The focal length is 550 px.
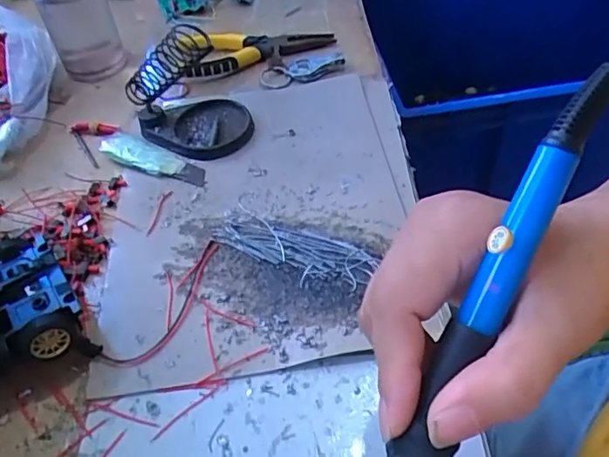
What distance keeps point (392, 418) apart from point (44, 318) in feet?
0.699

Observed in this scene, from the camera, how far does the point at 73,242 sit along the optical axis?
383 millimetres

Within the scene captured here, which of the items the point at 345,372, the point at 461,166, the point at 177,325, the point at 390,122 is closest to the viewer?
the point at 345,372

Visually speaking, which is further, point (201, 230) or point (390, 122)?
point (390, 122)

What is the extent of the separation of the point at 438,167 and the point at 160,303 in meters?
0.393

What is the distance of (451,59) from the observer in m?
0.940

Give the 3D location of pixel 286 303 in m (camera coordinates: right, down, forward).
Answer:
(-0.011, 0.047, 0.340)

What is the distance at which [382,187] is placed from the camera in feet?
1.328

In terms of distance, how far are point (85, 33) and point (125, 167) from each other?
0.613 feet

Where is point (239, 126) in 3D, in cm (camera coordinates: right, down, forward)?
(-5.4, -8.6, 45.6)

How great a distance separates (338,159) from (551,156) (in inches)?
10.44

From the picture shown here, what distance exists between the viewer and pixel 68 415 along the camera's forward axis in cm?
30.6

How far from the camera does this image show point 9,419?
30.8cm

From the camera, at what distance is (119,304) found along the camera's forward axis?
35.7cm

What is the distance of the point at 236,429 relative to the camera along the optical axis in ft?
0.954

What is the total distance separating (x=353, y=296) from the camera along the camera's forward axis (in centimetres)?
33.7

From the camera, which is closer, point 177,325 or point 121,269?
point 177,325

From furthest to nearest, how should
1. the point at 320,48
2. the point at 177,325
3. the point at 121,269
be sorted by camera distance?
1. the point at 320,48
2. the point at 121,269
3. the point at 177,325

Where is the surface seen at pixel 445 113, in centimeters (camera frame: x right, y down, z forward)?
(14.9, -12.1, 57.9)

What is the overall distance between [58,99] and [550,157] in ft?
1.613

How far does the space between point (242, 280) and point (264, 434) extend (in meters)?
0.104

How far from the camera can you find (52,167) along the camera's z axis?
0.461 meters

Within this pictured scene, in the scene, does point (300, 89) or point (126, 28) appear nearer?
point (300, 89)
